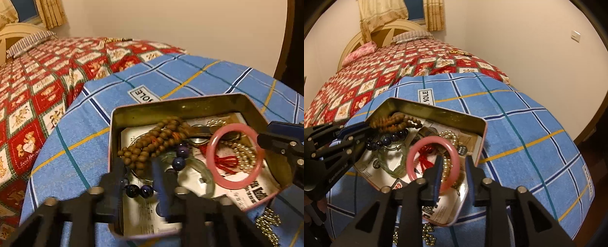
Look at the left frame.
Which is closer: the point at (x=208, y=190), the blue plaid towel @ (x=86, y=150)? the point at (x=208, y=190)
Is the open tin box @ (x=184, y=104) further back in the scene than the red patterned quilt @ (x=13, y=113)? No
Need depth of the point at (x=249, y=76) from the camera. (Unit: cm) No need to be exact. It's roughly 29 cm from the lens.
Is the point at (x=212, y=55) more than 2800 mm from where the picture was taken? No
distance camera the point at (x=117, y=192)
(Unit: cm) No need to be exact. Close to 8 cm.
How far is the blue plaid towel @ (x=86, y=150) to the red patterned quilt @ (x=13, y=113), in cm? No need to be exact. approx 28 cm
